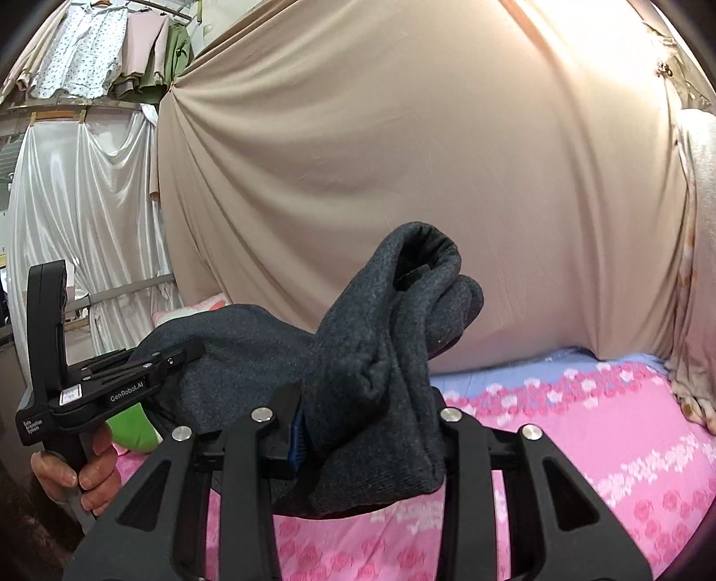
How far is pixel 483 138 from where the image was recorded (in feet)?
1.346

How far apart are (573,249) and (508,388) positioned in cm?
33.0

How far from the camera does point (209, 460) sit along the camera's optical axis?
0.201ft

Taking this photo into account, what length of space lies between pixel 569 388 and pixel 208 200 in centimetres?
107.4

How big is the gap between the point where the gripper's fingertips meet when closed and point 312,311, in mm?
568

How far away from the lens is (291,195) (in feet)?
1.914

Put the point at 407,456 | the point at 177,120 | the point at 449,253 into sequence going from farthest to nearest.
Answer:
the point at 177,120
the point at 449,253
the point at 407,456

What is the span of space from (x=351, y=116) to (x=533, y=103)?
36.5 cm

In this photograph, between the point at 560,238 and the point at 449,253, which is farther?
the point at 560,238

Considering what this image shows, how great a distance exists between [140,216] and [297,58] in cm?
86.0

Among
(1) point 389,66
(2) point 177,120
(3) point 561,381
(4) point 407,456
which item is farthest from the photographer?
(2) point 177,120

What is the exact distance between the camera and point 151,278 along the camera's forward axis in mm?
839

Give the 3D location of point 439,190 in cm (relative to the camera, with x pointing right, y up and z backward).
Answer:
(15.3, 18.6, -47.2)

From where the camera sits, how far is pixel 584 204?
14.87 inches

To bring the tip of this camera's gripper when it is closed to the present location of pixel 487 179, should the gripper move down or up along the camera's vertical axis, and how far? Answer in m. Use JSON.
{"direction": "up", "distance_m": 0.240}

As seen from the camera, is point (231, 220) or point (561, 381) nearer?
point (561, 381)

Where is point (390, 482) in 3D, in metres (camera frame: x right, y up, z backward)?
(0.009, -0.055, -0.064)

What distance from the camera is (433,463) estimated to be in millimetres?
64

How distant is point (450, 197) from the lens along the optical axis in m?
0.469

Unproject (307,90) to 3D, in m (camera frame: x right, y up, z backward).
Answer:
(-0.109, 0.440, -0.479)

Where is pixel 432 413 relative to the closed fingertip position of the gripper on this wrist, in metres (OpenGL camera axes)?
(0.022, -0.002, 0.051)

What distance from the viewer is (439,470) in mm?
62

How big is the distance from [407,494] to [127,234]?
1226mm

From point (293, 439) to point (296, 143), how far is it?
591mm

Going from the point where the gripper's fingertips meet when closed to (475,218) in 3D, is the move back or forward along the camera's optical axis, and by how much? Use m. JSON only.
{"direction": "forward", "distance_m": 0.337}

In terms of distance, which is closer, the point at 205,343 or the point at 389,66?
the point at 205,343

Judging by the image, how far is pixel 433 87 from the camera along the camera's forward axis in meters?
0.403
